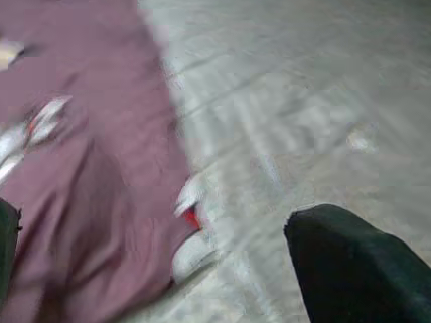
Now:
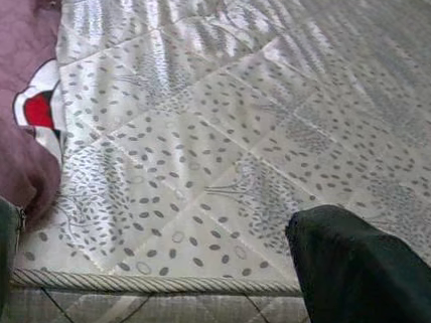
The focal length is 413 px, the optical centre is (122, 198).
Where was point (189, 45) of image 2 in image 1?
[284, 146]
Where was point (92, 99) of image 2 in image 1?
[224, 205]
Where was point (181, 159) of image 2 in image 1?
hidden
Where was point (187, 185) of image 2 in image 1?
hidden
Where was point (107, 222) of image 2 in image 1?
[272, 316]
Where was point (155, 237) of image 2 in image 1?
out of view
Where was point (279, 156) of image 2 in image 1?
hidden
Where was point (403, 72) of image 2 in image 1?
out of view
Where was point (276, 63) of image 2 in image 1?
[363, 153]
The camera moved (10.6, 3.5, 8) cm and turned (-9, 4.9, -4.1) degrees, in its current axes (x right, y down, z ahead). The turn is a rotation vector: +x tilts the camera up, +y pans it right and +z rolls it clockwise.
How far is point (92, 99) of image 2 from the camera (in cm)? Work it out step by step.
Same point in image 1: (224, 205)
Lens distortion: small
With the camera's turn undone = (224, 205) rotated by (9, -4.9, 4.1) degrees = (189, 146)
Disparity in x = 189 - 92 = 97 px
Pixels from centre = 189 - 122 = 67 px
Depth = (focal length * move right - pixels from centre * move ahead) / disparity = (413 * 10.6 - 67 * 8) / 97 = (4377.8 - 536) / 97 = 3841.8 / 97 = 39.6 cm
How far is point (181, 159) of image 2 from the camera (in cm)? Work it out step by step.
Same point in image 1: hidden, so can't triangulate
Depth ≈ 36.7 cm
